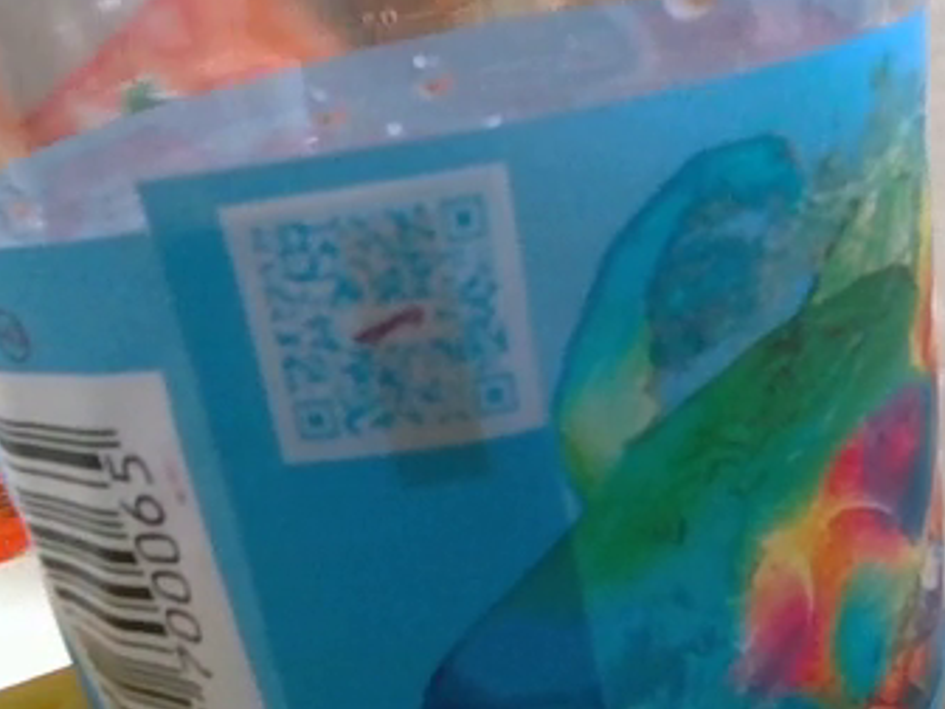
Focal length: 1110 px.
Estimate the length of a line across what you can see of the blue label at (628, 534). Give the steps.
Actual size ~ 5.7 cm
Edges: (77, 652), (935, 470)
Size in pixels = sqrt((935 - 77)**2 + (652 - 470)**2) = 877 px
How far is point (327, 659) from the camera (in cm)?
6.0
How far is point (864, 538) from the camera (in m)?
0.069
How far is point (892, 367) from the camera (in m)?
0.068
